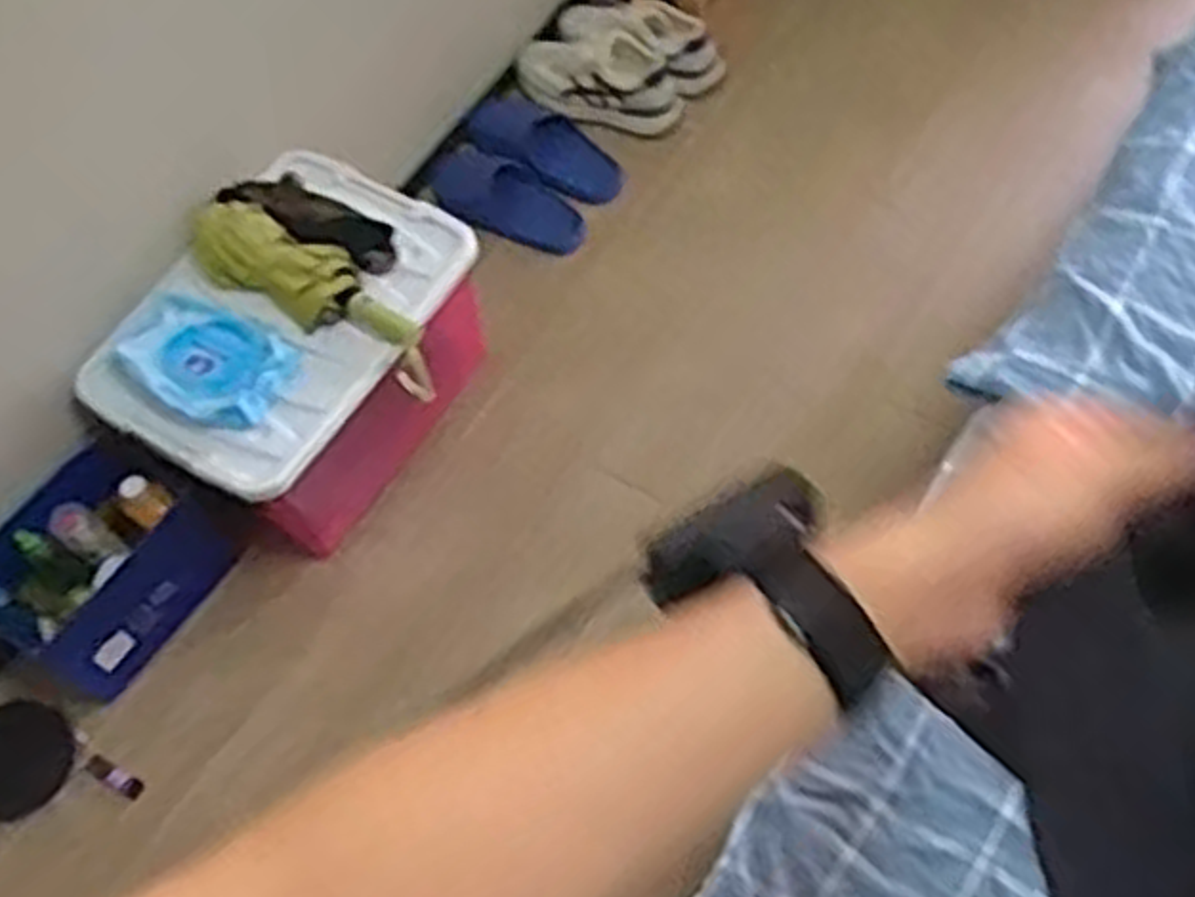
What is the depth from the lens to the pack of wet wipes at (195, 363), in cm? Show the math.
Edge pixels: (126, 329), (280, 399)
Physical size across the line of sight ≈ 20.2 cm
Size in pixels = √((280 - 126)² + (399 - 329)²) = 169 px
Focal length ≈ 1290 px
Depth = focal length × physical size / size in pixels = 1290 × 20.2 / 169 = 154.2 cm
